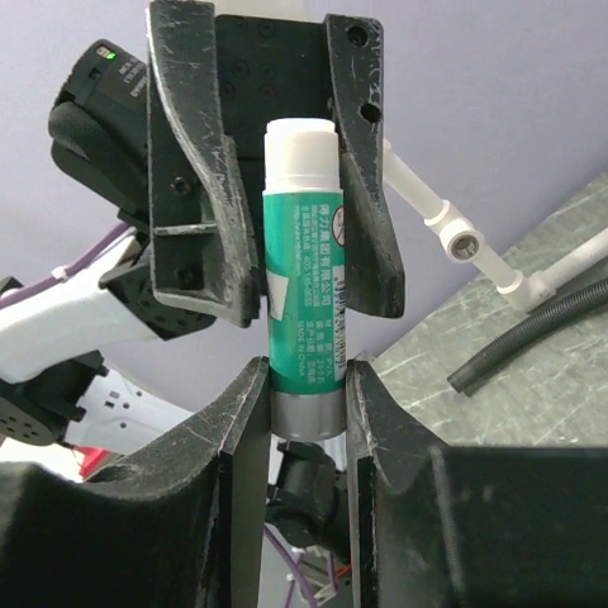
How far is the green glue stick @ [302, 279] displaced sideways from the gripper fingers?
0.2 centimeters left
